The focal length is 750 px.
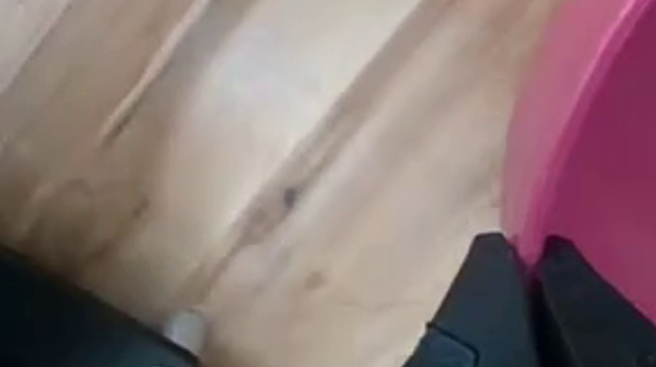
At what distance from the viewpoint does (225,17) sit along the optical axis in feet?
0.661

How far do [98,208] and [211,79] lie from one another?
0.053m

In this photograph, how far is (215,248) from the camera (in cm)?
23.3

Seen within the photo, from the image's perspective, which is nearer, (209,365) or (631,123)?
(631,123)

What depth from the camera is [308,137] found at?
214 mm

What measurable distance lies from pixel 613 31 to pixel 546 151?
1.8 centimetres

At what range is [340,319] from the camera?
0.240 m

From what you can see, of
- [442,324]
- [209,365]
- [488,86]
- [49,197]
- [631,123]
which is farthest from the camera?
[209,365]

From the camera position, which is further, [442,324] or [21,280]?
[21,280]

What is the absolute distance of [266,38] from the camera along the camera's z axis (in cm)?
20.3

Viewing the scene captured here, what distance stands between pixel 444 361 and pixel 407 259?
6.30 inches

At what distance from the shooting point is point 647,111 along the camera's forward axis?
0.131 m

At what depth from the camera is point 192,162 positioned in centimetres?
22.1

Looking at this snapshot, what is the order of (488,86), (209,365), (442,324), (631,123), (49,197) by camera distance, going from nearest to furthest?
(442,324)
(631,123)
(488,86)
(49,197)
(209,365)

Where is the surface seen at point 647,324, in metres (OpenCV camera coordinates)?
(0.033, 0.015, 0.073)

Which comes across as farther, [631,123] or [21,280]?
[21,280]

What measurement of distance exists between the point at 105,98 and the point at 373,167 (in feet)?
0.243

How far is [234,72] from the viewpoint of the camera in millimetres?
208

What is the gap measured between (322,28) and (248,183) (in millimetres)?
51

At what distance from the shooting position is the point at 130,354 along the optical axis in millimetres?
221

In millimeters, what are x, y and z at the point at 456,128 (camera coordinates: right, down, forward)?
(36, -16, 208)

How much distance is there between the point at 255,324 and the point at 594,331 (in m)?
0.180

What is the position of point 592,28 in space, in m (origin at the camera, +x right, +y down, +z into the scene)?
(0.034, -0.020, 0.092)
